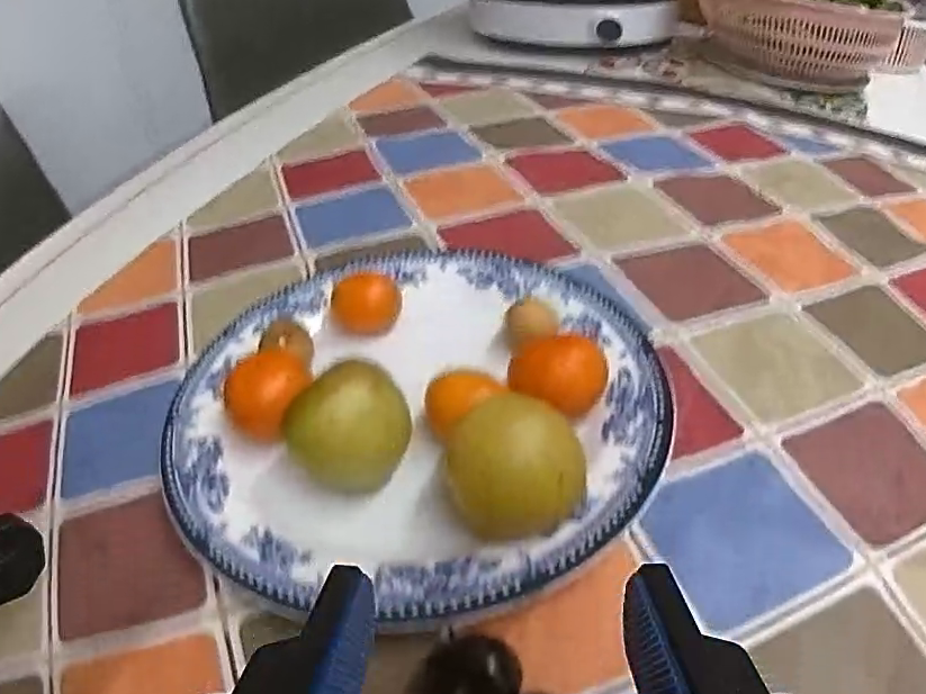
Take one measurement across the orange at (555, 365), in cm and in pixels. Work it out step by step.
Physical size: about 3.7 cm
Edges: (520, 349), (603, 388)
Size in pixels = sqrt((603 - 520)^2 + (388 - 349)^2) = 92 px
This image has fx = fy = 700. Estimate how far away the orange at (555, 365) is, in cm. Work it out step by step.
Depth = focal length * physical size / size in pixels = 700 * 3.7 / 92 = 28.2 cm
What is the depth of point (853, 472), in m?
0.27
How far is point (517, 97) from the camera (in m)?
0.58
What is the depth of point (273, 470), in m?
0.28
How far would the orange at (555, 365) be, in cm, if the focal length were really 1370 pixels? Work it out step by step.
Depth = focal length * physical size / size in pixels = 1370 * 3.7 / 92 = 55.1 cm
